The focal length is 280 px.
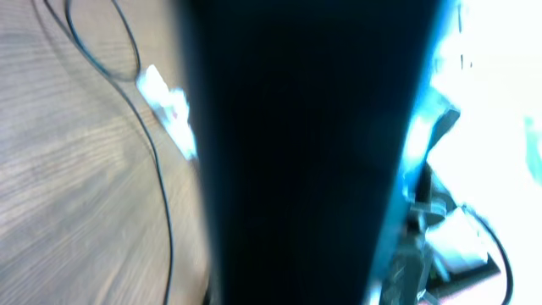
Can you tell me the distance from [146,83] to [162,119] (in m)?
0.076

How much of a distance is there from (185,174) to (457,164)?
976 mm

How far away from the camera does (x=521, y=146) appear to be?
0.985 metres

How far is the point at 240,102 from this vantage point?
2.84 inches

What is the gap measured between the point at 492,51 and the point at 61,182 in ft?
3.810

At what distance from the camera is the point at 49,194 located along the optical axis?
0.911 ft

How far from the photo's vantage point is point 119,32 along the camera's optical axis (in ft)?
1.633

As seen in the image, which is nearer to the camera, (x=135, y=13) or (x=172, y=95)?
(x=172, y=95)

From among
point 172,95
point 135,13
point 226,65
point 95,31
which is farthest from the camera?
point 135,13

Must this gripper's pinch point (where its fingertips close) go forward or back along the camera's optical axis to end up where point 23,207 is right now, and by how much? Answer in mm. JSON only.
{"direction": "forward", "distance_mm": 155}

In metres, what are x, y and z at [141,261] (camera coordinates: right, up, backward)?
(-0.184, -0.153, -0.386)

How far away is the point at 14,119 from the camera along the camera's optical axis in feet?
0.871

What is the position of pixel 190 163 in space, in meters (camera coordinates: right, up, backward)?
(-0.191, -0.023, -0.644)

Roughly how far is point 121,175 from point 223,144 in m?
0.378

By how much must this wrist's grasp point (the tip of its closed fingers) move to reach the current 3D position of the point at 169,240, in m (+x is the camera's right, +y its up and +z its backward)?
(-0.174, -0.115, -0.375)

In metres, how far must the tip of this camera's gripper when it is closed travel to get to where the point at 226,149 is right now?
0.041

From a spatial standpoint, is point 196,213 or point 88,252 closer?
point 88,252

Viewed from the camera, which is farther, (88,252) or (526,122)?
(526,122)

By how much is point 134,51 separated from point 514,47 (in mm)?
1104

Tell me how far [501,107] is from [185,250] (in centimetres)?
110.0

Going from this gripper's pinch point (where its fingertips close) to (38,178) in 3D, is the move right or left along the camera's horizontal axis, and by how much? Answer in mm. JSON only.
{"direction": "left", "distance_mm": 232}

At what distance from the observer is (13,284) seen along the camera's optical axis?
227 millimetres

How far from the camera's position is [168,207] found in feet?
1.630

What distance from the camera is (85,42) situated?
1.308 feet

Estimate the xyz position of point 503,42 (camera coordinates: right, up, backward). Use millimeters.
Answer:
(737, 352, -867)

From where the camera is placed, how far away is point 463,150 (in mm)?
1001

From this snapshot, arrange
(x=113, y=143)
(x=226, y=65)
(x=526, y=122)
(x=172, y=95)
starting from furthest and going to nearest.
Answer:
1. (x=526, y=122)
2. (x=172, y=95)
3. (x=113, y=143)
4. (x=226, y=65)
